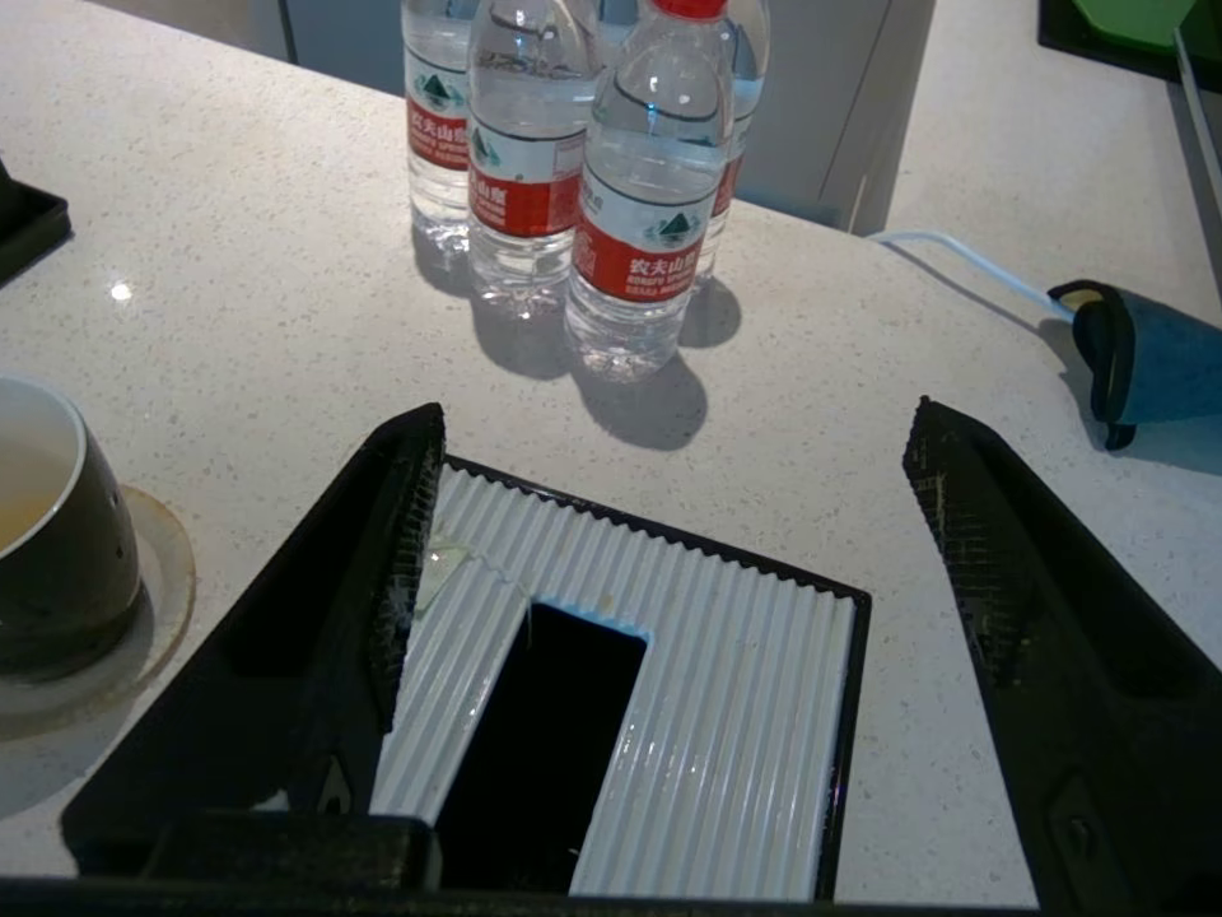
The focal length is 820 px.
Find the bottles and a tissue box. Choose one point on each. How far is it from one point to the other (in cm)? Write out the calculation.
Bottles: pixel (639, 192), depth ≈ 34.8 cm
Tissue box: pixel (626, 713), depth ≈ 18.3 cm
Difference in the image plane ≈ 17.1 cm
Depth difference = 34.8 - 18.3 = 16.5 cm
Total distance = √(difference in the image plane² + depth difference²) = √(17.1² + 16.5²) = 23.8 cm
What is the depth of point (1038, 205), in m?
0.582
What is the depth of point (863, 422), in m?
0.441
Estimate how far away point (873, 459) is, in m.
0.427
